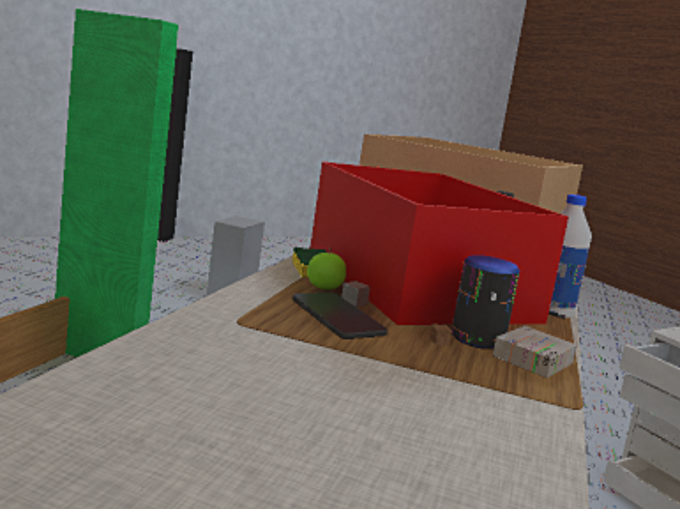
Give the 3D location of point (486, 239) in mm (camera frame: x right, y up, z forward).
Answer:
(209, 22, 919)

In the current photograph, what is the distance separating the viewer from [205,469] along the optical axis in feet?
1.732

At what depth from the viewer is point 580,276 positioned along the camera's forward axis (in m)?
1.040

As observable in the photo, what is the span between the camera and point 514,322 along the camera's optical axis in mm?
980

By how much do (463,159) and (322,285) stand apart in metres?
0.455

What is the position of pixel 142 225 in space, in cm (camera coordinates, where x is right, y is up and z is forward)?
(-66.5, 10.0, 221.9)

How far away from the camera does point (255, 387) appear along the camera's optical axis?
2.203ft

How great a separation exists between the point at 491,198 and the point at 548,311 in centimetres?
23.5

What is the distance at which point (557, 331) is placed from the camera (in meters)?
0.976

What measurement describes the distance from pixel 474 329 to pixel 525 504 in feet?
1.093

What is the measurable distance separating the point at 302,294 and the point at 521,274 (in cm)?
32.4

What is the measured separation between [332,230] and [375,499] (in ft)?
2.169

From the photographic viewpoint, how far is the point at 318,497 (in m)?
0.512

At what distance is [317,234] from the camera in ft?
3.969

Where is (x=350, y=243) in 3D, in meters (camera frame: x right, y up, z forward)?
(0.018, 0.019, 1.064)

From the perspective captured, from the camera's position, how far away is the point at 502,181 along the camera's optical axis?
4.053 feet

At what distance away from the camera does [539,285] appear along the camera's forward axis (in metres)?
0.978
